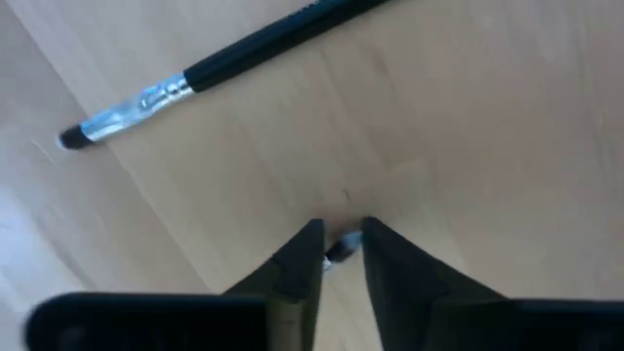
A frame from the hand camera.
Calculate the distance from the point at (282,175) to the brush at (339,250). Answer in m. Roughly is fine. 0.03
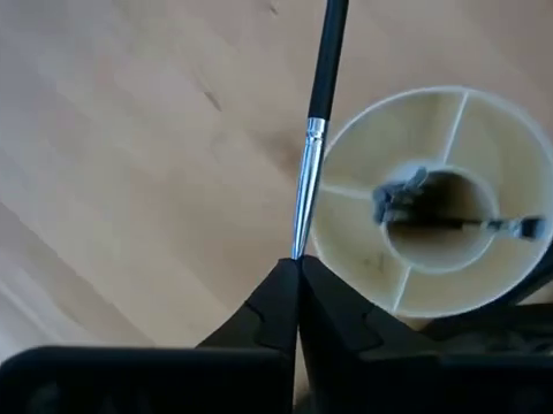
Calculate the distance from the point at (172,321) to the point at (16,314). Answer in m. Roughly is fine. 0.19
